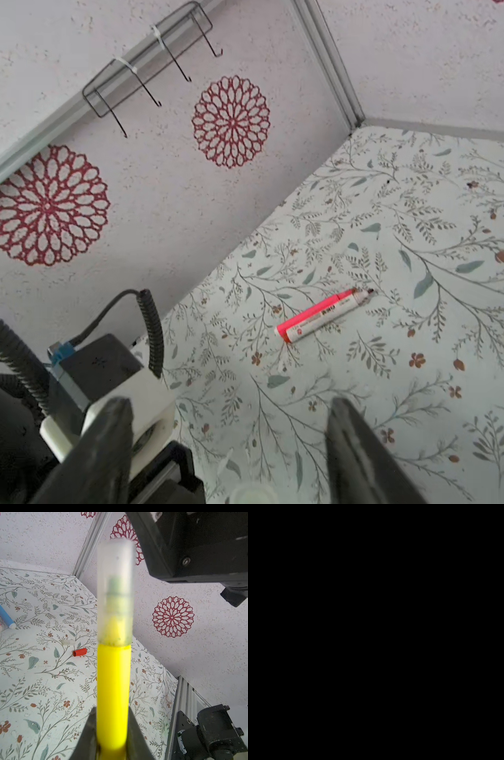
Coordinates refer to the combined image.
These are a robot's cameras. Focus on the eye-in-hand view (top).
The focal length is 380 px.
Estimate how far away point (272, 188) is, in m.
0.84
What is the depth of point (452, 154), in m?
0.59
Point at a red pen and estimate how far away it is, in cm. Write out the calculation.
Location: (321, 314)
Edge pixels: (280, 337), (369, 288)
Span in the image = sqrt((369 - 280)^2 + (337 - 288)^2) = 102 px
Actual span ≈ 13.1 cm
Depth = focal length * actual span / span in the image = 380 * 13.1 / 102 = 48.8 cm
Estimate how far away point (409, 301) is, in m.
0.46
